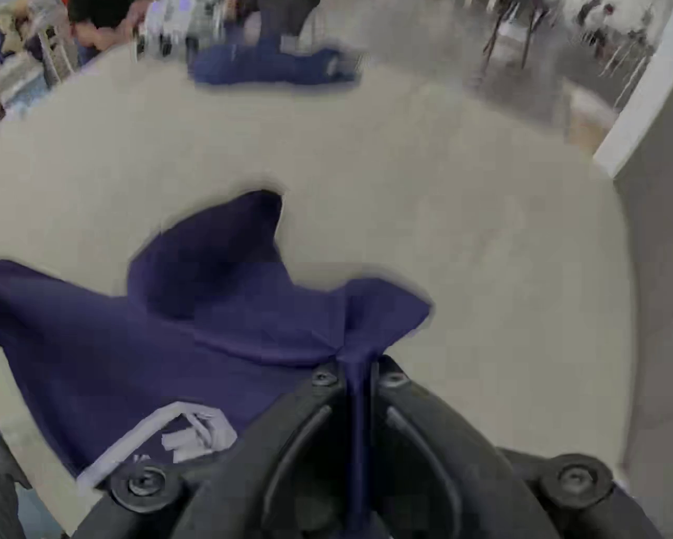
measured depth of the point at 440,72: 188.4 cm.
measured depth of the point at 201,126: 53.8 cm.
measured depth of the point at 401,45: 215.2 cm.
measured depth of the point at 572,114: 173.1 cm.
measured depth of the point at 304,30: 95.1 cm.
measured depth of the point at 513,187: 49.3 cm.
